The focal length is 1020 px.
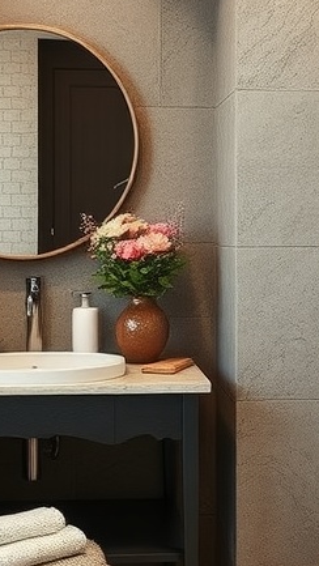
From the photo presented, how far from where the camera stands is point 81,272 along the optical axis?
10.9ft

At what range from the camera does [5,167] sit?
323cm

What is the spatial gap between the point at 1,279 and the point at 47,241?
0.20 m

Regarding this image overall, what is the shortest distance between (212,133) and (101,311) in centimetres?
69

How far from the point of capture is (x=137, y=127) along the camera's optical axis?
10.8 feet

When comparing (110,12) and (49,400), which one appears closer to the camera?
(49,400)

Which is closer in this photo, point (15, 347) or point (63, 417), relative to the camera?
point (63, 417)

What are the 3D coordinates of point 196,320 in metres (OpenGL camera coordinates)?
(0.12, -0.12, -3.34)

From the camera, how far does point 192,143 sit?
3.33 metres

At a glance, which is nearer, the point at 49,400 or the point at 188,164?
the point at 49,400

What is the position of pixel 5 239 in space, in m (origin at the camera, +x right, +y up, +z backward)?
(-0.49, 0.14, -3.25)

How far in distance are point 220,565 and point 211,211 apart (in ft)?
3.72

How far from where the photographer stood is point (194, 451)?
2812 mm

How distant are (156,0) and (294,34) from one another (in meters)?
0.60

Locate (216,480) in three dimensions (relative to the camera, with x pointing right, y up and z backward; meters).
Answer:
(0.19, -0.64, -3.35)

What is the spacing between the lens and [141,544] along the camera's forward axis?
2.90 m

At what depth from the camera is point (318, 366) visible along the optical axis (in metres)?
2.94

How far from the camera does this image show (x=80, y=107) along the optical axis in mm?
3258

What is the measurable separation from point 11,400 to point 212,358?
82 cm

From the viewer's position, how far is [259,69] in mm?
2890

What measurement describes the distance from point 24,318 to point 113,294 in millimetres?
317
